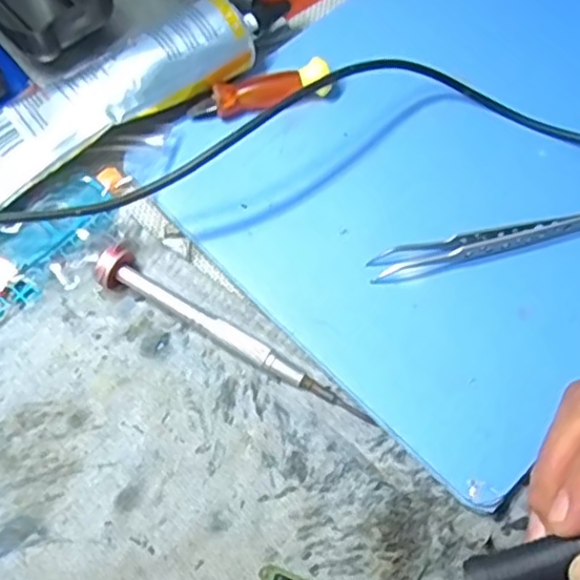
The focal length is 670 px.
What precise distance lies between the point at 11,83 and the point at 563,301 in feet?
0.905

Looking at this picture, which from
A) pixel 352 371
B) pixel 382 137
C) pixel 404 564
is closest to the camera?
pixel 404 564

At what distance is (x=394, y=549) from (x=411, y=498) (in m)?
0.018

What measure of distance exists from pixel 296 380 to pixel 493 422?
7.4cm

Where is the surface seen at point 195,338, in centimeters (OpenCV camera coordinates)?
(-3.7, 1.9, 26.2)

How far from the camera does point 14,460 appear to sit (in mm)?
244

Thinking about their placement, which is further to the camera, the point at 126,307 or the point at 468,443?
the point at 126,307

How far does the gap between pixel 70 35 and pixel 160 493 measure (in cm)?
20.0

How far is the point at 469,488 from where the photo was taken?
23.0cm

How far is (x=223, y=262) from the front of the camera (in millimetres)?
274

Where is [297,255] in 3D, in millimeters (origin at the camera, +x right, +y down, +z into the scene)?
(3, -14, 277)

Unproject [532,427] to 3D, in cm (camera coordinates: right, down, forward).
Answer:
(8.9, 5.0, 24.4)

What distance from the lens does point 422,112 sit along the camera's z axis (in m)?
0.309

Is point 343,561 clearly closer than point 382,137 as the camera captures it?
Yes

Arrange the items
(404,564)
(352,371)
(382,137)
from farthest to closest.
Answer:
(382,137)
(352,371)
(404,564)

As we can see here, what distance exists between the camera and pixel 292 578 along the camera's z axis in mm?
225

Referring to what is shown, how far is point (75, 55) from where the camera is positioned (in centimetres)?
31.9

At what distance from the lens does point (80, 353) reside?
0.262 meters

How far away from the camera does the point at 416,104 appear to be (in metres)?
0.310

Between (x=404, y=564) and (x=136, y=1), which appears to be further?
(x=136, y=1)

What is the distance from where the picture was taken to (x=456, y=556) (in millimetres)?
228

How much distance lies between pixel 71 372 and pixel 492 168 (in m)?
0.200

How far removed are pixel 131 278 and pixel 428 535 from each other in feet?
0.479
